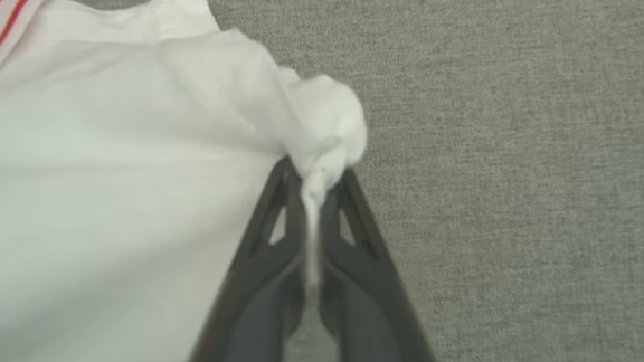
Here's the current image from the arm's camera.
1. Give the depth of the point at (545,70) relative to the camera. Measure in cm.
17.9 centimeters
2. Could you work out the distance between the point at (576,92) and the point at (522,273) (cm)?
6.0 centimeters
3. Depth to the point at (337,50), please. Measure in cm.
17.8 centimeters
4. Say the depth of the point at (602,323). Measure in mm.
172 millimeters
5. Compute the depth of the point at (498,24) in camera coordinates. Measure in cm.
18.0 centimeters
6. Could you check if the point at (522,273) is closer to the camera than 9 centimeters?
no
